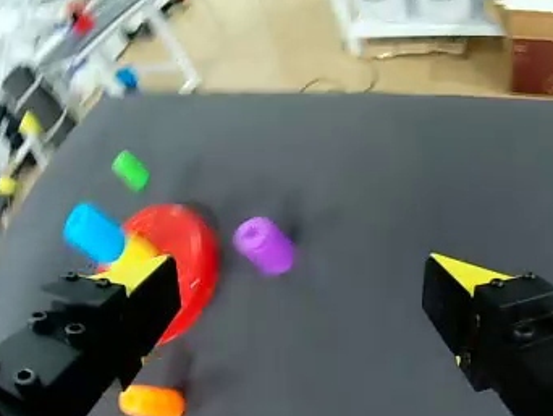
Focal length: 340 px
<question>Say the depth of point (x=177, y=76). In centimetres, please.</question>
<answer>232.9cm</answer>
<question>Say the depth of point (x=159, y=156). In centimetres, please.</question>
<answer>51.1cm</answer>
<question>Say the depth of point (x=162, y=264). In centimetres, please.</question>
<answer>10.7cm</answer>
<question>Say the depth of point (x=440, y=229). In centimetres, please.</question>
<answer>27.5cm</answer>
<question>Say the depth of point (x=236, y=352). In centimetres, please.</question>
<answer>29.6cm</answer>
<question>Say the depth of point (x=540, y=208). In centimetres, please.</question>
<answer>23.7cm</answer>
